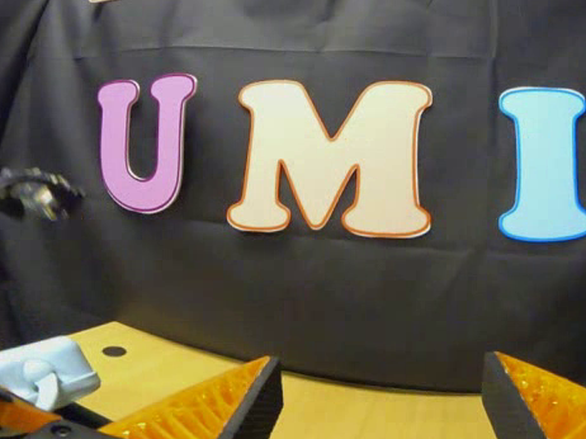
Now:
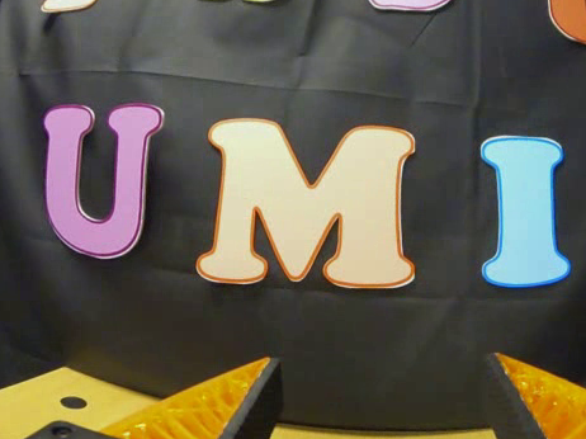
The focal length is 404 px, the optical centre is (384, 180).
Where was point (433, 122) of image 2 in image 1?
[451, 76]
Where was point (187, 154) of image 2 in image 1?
[220, 115]
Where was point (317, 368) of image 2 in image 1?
[337, 318]
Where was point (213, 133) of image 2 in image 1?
[243, 95]
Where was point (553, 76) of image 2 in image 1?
[575, 29]
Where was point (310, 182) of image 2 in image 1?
[330, 135]
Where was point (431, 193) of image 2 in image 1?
[449, 144]
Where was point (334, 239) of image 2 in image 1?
[352, 189]
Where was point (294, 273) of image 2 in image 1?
[315, 221]
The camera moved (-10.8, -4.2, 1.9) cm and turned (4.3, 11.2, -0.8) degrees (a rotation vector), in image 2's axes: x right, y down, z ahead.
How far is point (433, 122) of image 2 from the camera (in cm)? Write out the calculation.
Match in image 1: (451, 76)
Lens distortion: too large to triangulate
Depth ≈ 72.3 cm
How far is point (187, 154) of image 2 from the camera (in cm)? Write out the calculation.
Match in image 1: (220, 115)
Lens distortion: too large to triangulate
Depth ≈ 63.2 cm
